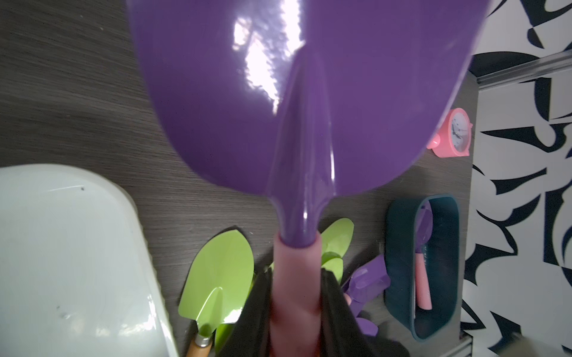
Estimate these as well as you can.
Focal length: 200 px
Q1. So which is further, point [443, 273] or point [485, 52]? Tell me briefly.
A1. Farther: point [485, 52]

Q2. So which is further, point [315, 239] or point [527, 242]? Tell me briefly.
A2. Farther: point [527, 242]

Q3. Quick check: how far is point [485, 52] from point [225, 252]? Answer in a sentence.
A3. I'd say 31.2 in.

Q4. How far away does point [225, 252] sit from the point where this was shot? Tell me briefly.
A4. About 9.4 in from the camera.

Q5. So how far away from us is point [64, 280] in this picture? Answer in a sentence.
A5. Point [64, 280] sits about 6.9 in away.

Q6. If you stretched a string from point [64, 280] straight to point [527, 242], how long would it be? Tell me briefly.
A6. Approximately 35.5 in.

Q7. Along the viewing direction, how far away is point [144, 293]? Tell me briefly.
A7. Maybe 7.9 in.

